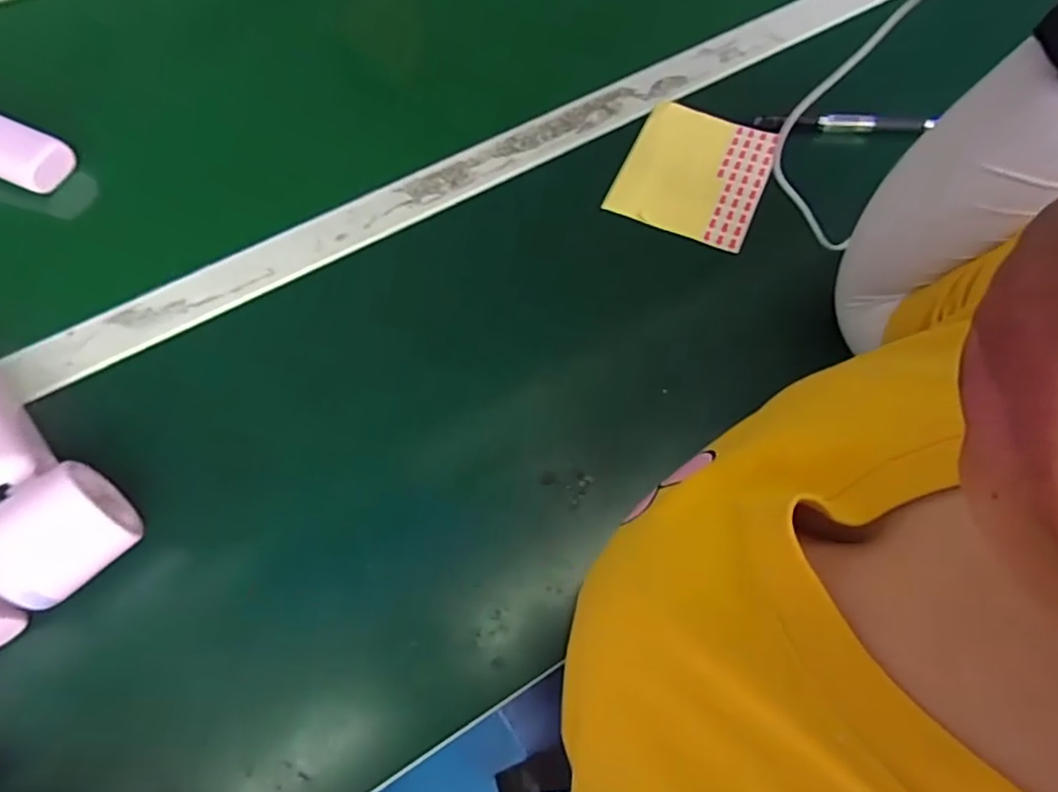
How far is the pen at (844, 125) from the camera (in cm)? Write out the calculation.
Edge pixels: (751, 122), (937, 122)
True span across the line of sight ≈ 14.1 cm
Span in pixels = 937 - 751 = 186 px
Focal length ≈ 610 px
Depth = focal length · true span / span in pixels = 610 · 14.1 / 186 = 46.2 cm
